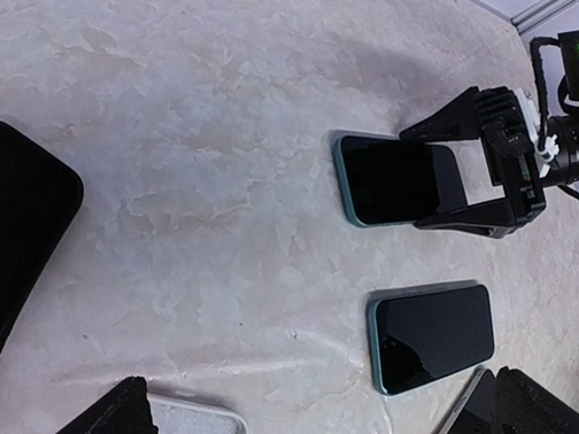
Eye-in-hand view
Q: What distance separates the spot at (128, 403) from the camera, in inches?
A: 3.4
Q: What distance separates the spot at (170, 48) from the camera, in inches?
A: 10.1
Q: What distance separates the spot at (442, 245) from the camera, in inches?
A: 13.3
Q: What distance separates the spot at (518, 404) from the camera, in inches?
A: 3.1
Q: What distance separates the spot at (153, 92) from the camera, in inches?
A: 9.6
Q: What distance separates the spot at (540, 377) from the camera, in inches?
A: 14.7
